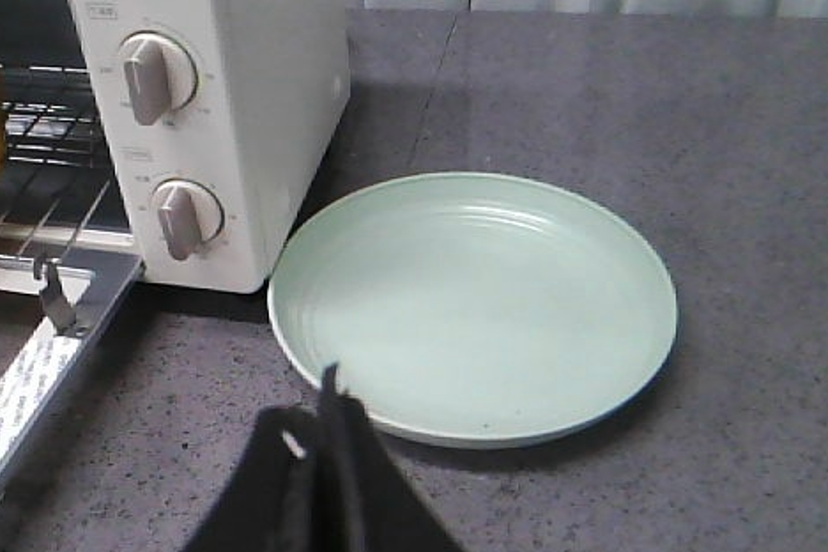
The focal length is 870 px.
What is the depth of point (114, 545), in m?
0.364
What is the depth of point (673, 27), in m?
0.688
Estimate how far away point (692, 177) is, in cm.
53.1
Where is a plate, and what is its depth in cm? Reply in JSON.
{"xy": [485, 306], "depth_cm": 45.2}
